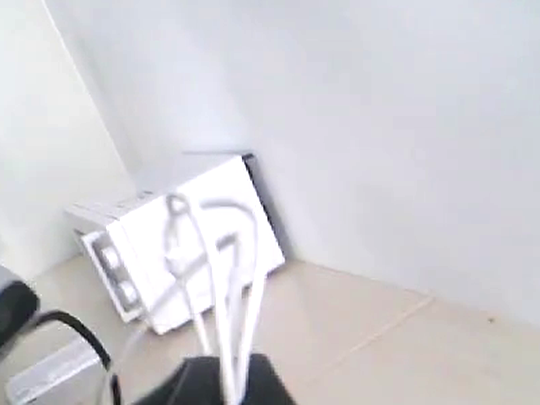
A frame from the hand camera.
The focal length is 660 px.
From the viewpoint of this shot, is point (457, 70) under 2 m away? Yep
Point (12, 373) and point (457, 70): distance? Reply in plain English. The Euclidean distance from point (12, 373) to point (457, 70) measures 1.093 m.
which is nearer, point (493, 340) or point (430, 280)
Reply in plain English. Comparing how far point (493, 340) and point (430, 280) are from the camera, the nearer is point (493, 340).
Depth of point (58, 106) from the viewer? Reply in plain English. The scene depth at point (58, 106) is 2.081 m.
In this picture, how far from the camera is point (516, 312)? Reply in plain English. In camera coordinates, point (516, 312) has a depth of 0.876 m.
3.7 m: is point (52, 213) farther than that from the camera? Nope
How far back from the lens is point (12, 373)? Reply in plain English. From the lens, point (12, 373) is about 1.377 m away.
